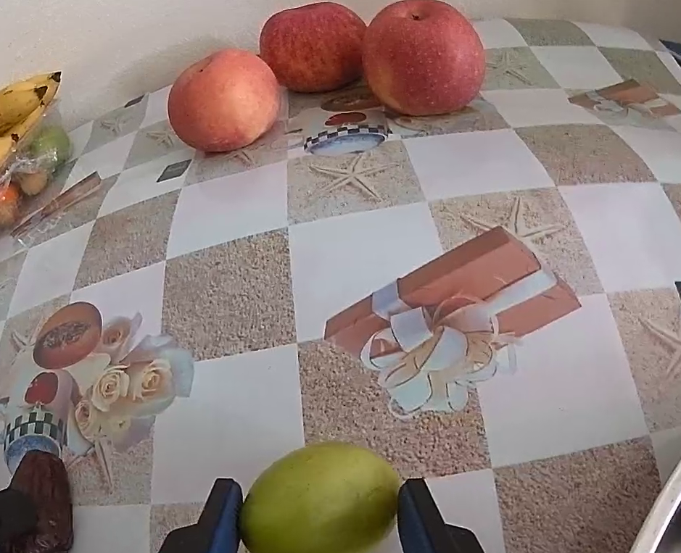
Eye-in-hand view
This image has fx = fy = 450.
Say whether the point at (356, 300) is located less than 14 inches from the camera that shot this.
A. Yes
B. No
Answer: A
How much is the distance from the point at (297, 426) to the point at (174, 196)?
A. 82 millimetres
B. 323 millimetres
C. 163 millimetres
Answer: C
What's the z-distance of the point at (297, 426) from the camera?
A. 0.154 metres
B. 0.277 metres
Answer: A
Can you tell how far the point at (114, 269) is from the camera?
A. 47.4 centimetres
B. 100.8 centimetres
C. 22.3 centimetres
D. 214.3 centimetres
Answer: C
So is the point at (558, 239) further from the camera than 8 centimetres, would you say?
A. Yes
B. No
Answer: A
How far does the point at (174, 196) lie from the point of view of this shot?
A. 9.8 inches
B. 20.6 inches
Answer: A
